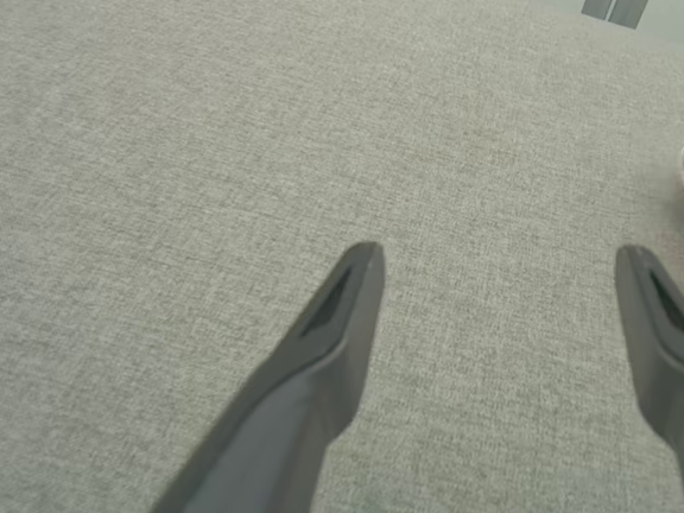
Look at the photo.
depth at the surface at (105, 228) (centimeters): 21
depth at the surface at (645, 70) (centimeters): 31
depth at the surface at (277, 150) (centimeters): 23
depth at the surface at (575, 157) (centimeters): 24
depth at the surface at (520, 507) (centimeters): 15
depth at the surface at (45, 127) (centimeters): 24
